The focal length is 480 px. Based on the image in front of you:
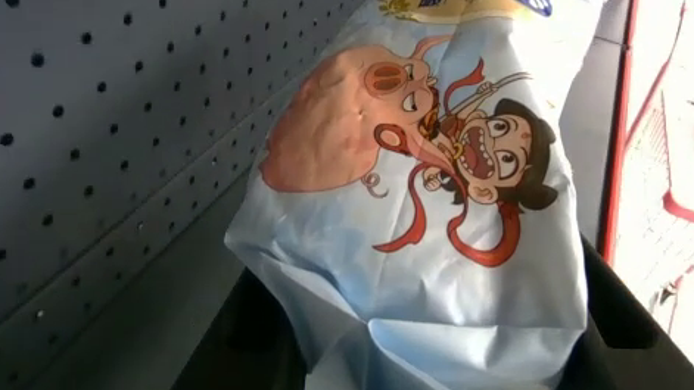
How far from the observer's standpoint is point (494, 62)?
9.9 cm

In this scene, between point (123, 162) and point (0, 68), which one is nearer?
point (0, 68)

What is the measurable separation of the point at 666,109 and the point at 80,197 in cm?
91.3

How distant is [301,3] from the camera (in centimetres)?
41.5

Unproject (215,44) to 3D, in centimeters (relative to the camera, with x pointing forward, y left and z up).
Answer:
(33.0, 8.7, 9.9)

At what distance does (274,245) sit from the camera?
8.6 cm

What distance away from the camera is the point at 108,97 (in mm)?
267

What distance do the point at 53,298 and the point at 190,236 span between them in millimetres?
102

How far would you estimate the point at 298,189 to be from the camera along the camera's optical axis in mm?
88

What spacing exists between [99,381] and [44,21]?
195mm

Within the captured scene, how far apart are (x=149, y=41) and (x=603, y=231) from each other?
1.214 ft

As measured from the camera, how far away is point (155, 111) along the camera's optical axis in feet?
0.98

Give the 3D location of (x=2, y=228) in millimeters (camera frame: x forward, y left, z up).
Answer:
(239, 165, -17)

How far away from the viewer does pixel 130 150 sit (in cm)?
28.9

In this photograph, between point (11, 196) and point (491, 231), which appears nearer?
point (491, 231)

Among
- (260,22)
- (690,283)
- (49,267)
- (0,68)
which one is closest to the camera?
(0,68)

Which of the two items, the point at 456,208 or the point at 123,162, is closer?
the point at 456,208

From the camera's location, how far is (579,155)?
1.554 ft

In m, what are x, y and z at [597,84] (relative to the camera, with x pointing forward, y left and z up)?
(0.590, -0.318, 0.140)

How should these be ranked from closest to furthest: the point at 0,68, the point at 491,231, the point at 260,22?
the point at 491,231 → the point at 0,68 → the point at 260,22

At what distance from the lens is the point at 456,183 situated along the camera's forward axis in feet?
0.28

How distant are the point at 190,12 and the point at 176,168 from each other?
0.10 m

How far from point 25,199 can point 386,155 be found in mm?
225
